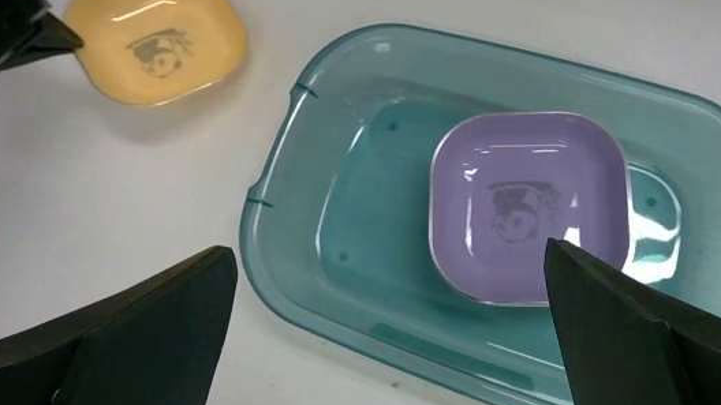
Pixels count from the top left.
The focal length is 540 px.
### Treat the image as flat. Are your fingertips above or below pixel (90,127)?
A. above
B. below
B. below

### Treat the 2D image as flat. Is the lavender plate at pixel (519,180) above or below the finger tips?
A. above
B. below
A. above

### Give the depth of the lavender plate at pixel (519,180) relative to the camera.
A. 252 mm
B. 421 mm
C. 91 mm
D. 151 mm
B. 421 mm

